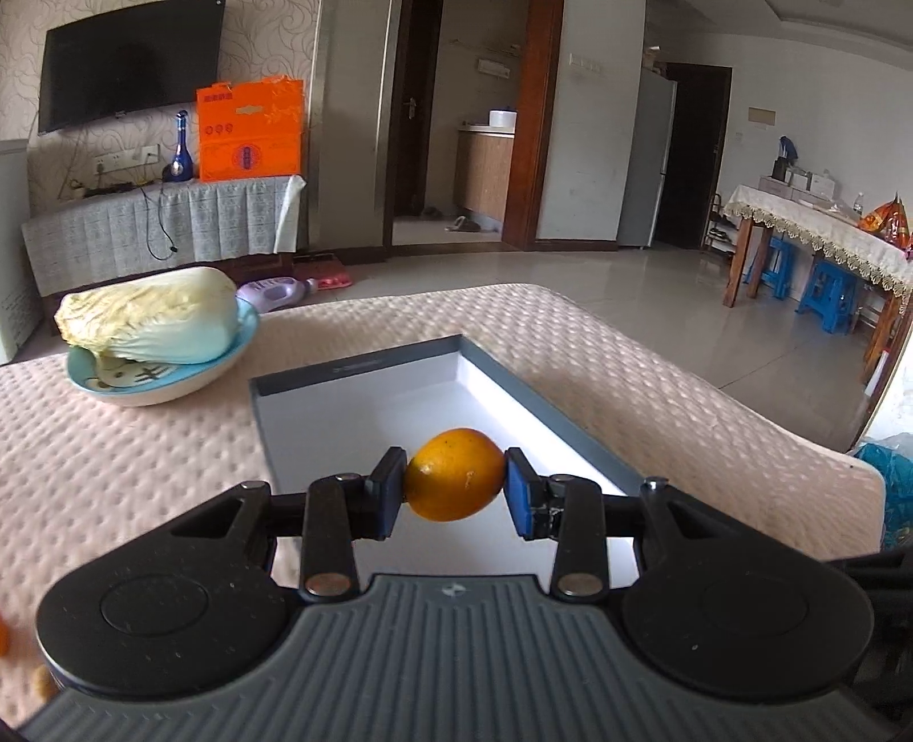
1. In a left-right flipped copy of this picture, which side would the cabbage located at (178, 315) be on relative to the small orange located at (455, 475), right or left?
right
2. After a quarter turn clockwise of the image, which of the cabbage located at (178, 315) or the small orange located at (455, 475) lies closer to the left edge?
the small orange
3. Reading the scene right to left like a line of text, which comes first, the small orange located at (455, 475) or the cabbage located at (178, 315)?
the small orange
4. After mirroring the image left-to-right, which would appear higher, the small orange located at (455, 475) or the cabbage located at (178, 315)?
the cabbage
